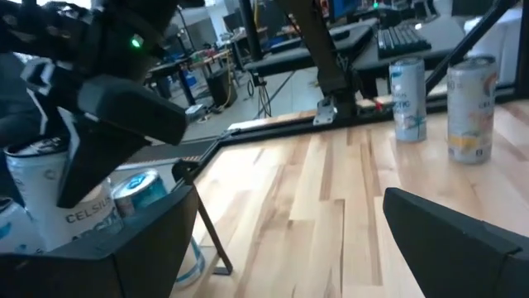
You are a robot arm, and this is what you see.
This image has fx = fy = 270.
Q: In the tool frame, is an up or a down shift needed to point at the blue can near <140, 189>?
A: To aim directly at the blue can near <140, 189>, the end effector must shift, in its own frame, down.
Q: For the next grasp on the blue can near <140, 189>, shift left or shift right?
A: To center on the blue can near <140, 189>, the arm must translate left.
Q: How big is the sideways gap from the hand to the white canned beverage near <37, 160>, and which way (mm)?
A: I need to move sideways to line up with the white canned beverage near <37, 160>, and the move is 173 mm to the left.
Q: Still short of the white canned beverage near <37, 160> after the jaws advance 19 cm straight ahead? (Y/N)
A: N.
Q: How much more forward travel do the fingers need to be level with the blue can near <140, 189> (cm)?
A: Ignoring sideways offset, the blue can near <140, 189> is ahead of the fingertips along the gripper's axis by 13.8 cm.
